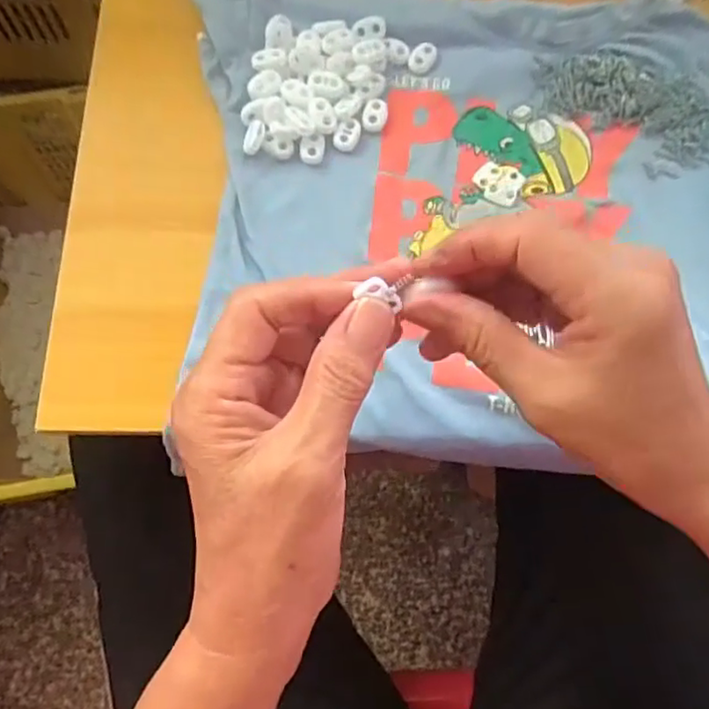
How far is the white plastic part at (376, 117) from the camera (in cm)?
38.2
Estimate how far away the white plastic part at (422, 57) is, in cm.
39.6
